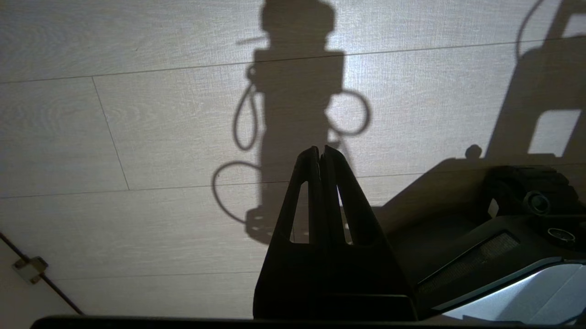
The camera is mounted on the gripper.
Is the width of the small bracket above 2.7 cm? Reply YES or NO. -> YES
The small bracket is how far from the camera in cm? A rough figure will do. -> The small bracket sits about 58 cm away.
